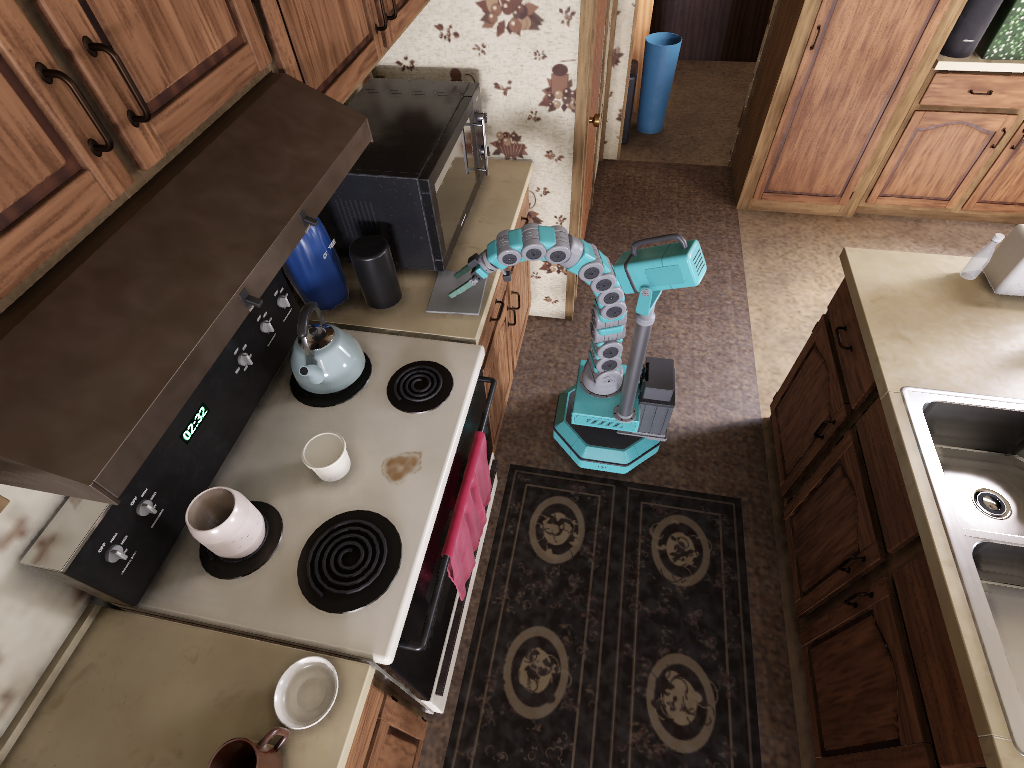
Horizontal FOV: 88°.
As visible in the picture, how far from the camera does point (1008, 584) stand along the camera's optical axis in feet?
4.060

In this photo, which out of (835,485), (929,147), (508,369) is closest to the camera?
(835,485)

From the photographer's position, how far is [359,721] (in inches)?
41.84

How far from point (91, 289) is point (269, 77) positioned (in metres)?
0.595

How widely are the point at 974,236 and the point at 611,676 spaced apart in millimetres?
3383

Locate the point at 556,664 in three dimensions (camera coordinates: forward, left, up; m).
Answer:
(1.844, -0.155, -0.980)

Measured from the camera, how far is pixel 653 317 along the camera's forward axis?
5.298ft

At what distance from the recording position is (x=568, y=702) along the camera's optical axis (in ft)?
5.813

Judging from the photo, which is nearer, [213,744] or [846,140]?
[213,744]

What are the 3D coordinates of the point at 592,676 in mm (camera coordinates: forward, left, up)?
(1816, -277, -1007)

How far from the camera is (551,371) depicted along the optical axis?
2.669 meters

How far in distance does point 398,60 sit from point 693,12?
3.896m

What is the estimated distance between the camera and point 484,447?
1.529m

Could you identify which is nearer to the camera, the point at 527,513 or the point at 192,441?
the point at 192,441

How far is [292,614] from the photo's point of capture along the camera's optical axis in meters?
1.117

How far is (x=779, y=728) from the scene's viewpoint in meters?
1.705

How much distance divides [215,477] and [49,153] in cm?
88.4

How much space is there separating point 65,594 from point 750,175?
144.31 inches

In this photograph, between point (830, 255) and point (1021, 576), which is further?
point (830, 255)

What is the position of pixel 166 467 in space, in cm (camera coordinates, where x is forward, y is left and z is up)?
(116.7, 76.4, -18.5)

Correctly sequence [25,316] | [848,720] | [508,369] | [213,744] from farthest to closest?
[508,369]
[848,720]
[213,744]
[25,316]

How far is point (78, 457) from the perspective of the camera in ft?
1.889

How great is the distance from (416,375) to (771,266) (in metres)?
2.490
